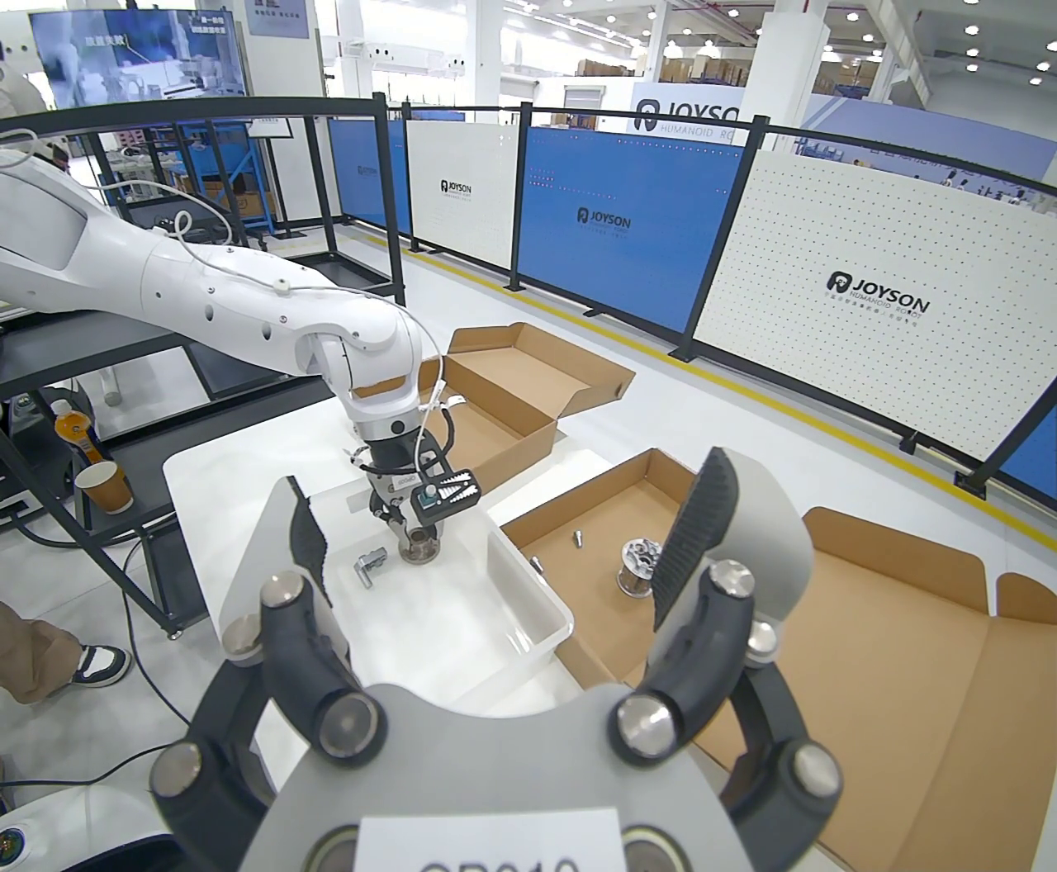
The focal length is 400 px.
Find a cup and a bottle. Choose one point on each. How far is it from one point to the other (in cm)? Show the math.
Cup: at (104, 482), depth ≈ 71.8 cm
Bottle: at (75, 431), depth ≈ 72.6 cm
Offset across the image ≈ 12.4 cm
Depth offset = 72.6 − 71.8 = 0.8 cm
Straight-line distance = √(offset across the image² + depth offset²) = √(12.4² + 0.8²) = 12.4 cm
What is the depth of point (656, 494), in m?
0.614
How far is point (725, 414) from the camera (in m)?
1.731
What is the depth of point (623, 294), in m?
2.251
